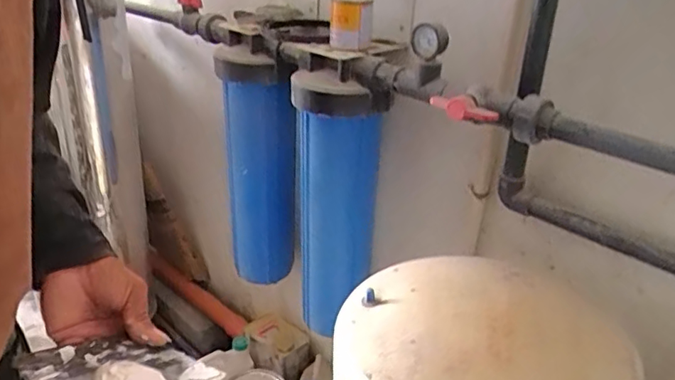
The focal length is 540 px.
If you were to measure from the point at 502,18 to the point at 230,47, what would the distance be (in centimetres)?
57.4

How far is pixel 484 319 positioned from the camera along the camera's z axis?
2.187ft

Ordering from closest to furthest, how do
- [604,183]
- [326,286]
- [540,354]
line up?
[540,354] → [604,183] → [326,286]

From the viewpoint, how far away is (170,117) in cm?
186.8

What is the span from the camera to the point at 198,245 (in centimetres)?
190.7

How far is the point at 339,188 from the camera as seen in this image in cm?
107.2

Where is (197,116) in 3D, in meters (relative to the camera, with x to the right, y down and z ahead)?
(-0.474, -0.248, 1.822)

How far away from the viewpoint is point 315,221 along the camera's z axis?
1131mm

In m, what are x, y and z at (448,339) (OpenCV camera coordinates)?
(0.132, 0.176, 0.638)

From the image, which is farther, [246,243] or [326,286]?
[246,243]

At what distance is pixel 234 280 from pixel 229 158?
31.04 inches

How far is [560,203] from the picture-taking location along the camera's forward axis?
32.35 inches

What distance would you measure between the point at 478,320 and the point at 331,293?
19.86 inches

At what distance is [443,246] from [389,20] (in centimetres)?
42.7

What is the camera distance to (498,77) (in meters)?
0.83

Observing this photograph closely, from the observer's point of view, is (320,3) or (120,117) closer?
(320,3)

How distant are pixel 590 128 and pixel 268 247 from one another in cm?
81.7

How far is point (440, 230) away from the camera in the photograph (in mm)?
1002

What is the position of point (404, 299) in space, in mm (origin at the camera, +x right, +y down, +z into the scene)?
(90, 147, 726)

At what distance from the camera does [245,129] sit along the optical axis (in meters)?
1.19

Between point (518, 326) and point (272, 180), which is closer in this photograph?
point (518, 326)

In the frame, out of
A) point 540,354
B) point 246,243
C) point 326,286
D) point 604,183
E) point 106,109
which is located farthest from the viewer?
point 106,109

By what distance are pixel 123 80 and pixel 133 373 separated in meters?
1.24
